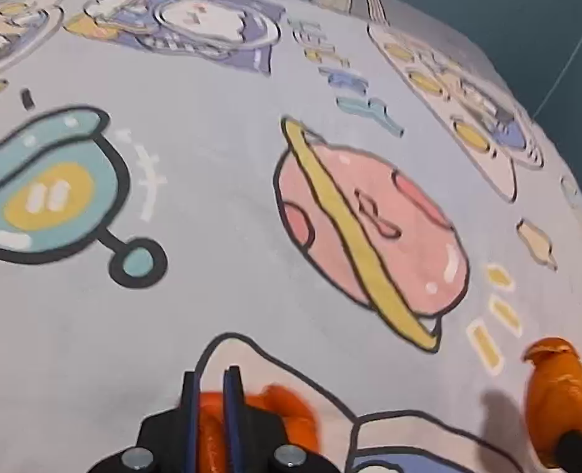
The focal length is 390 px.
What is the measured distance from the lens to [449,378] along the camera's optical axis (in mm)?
202

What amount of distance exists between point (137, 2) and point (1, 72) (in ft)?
0.78

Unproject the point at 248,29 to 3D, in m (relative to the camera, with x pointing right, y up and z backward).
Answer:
(-0.039, 0.257, -0.426)

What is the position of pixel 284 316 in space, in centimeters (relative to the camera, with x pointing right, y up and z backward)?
(-0.3, -4.1, -19.5)

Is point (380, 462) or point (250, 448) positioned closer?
point (250, 448)

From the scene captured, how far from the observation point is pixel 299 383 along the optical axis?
0.17 m

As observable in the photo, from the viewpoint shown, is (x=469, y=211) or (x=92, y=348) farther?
(x=469, y=211)

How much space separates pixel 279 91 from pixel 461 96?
286 mm

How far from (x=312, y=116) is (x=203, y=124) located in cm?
10.1

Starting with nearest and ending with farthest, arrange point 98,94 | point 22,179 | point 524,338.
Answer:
point 22,179 < point 524,338 < point 98,94

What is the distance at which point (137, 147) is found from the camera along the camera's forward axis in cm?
24.1

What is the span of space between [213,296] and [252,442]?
115mm

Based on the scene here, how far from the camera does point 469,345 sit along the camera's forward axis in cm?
22.2

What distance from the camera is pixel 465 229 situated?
11.57 inches

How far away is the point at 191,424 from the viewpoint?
8.3 centimetres

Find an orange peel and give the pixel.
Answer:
[283, 414]

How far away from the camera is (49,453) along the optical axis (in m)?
0.11

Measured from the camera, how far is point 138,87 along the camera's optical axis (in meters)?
0.29
